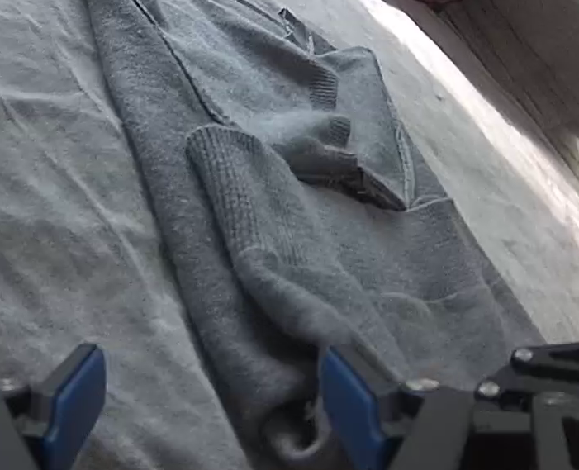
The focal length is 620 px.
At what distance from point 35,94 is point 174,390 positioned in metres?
0.130

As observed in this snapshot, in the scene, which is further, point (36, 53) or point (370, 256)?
point (370, 256)

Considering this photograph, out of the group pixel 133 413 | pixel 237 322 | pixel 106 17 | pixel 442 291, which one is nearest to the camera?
pixel 133 413

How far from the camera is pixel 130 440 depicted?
0.167m

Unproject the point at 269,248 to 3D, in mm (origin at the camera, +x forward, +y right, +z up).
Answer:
(230, -7, -5)

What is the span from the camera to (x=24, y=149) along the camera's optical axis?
20.5 centimetres

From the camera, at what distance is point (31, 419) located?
9.6 cm

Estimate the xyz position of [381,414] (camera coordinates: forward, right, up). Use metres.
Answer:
(0.105, 0.017, -0.032)

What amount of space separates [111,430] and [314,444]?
6.7 centimetres

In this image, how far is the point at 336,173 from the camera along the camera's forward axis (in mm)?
343

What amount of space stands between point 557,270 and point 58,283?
607 mm

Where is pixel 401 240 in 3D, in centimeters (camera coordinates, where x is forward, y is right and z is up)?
(36.0, 6.6, -0.4)

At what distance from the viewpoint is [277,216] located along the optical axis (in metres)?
0.251

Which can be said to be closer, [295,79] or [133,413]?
[133,413]

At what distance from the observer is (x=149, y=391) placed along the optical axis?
0.601ft

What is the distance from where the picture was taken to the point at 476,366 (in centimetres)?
33.5

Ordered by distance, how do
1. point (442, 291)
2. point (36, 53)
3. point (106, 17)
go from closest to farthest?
point (36, 53) → point (106, 17) → point (442, 291)

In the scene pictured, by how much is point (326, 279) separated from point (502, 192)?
0.486 meters

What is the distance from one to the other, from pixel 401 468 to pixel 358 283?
0.199m

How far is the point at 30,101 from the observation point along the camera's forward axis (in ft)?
0.735

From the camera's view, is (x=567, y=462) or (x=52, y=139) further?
(x=52, y=139)

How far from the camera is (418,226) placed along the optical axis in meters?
0.382

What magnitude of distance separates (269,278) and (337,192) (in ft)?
0.418
